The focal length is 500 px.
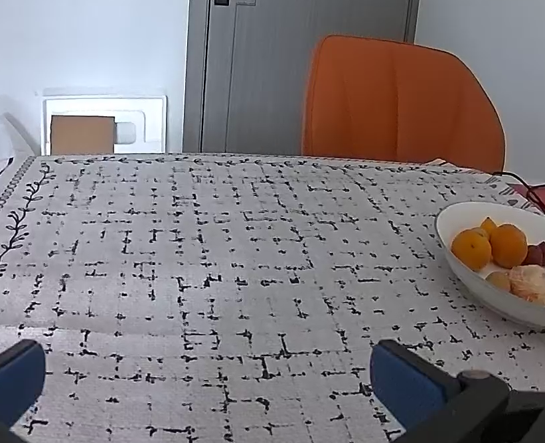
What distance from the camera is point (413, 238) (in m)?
0.494

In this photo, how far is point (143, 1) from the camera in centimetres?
159.9

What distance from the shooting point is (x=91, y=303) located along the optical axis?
33.5cm

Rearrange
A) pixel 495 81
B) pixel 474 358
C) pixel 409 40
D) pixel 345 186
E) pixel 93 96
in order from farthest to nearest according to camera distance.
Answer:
1. pixel 409 40
2. pixel 93 96
3. pixel 495 81
4. pixel 345 186
5. pixel 474 358

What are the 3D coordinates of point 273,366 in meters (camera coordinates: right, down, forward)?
(0.002, 0.093, 0.310)

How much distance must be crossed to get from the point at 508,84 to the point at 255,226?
1.207 meters

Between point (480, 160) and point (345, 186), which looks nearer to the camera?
point (345, 186)

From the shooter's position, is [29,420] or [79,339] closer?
[29,420]

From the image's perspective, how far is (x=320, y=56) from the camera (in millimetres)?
875

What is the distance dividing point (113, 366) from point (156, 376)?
28 millimetres

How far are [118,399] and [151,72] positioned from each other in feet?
5.355

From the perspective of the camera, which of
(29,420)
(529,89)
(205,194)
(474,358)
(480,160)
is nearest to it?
(29,420)

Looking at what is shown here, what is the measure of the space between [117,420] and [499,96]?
1.459 metres

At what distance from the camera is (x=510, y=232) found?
0.447 m

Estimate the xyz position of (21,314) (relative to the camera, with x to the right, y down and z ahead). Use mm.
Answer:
(-174, 65, 310)

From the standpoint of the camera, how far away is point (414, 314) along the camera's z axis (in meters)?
0.377

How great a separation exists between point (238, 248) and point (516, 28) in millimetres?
1278

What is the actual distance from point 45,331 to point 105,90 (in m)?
1.585

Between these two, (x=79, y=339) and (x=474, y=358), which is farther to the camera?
(x=474, y=358)

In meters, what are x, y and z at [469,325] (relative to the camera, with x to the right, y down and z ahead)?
(0.160, 0.082, 0.370)

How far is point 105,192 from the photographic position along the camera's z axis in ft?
1.672

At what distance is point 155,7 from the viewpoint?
1616mm

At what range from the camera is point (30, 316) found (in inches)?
12.17
